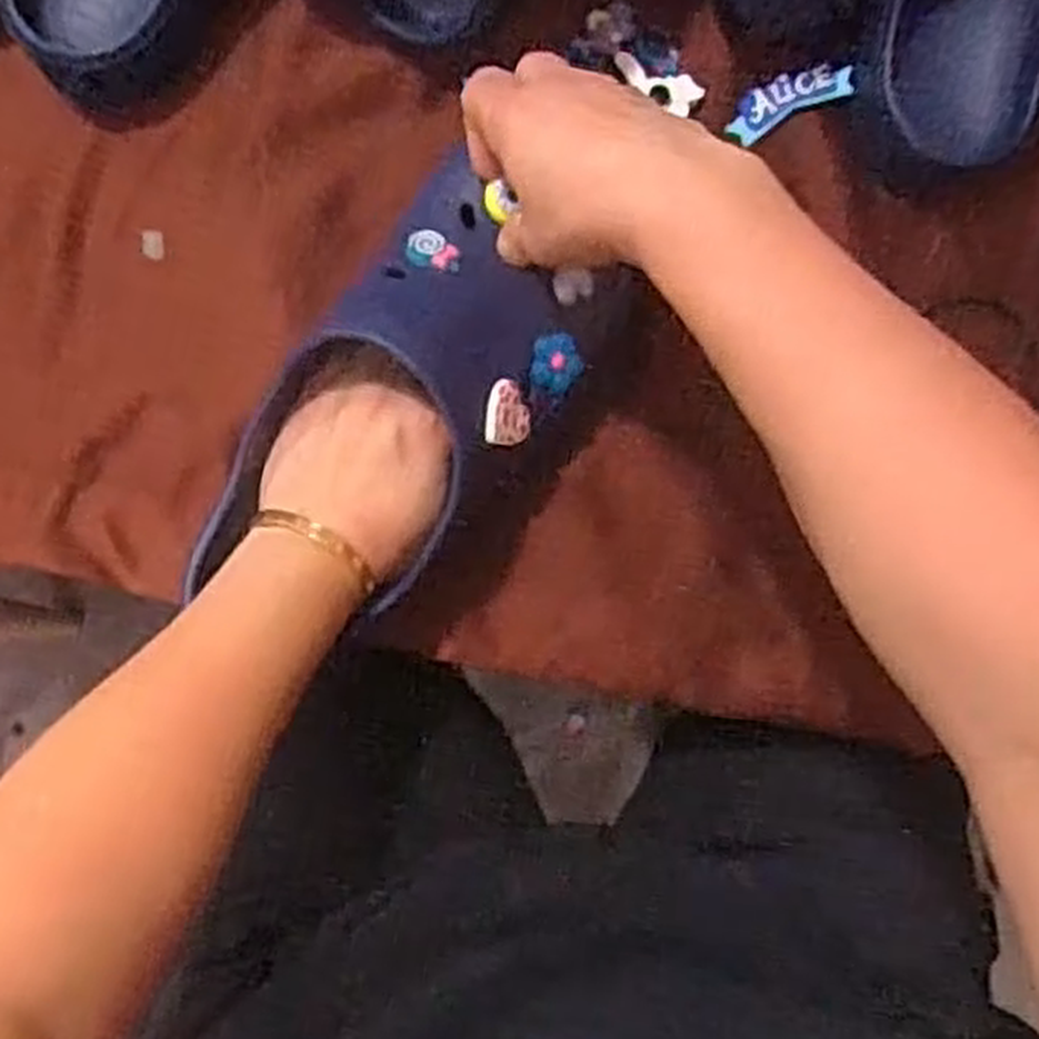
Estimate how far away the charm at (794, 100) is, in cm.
54.6
